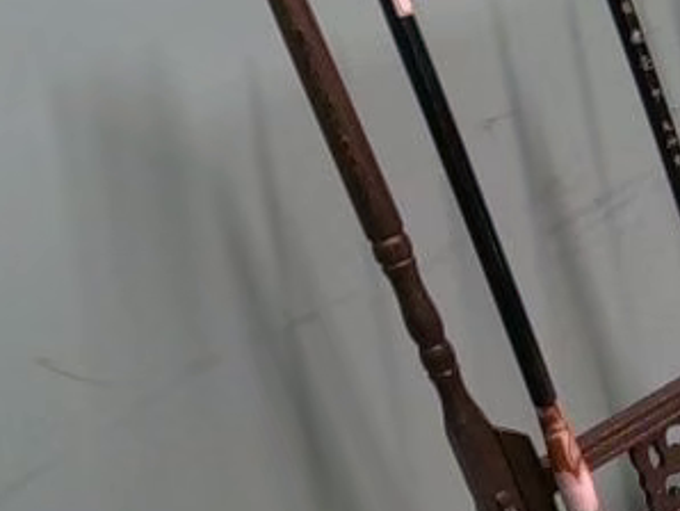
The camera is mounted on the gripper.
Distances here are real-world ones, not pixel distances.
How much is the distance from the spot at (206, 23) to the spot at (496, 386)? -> Somewhere around 19.7 cm.
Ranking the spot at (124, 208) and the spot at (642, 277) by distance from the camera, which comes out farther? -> I think the spot at (642, 277).
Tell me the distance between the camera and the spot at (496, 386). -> That's 39.9 cm.
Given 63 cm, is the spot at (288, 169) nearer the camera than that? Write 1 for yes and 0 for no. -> 1
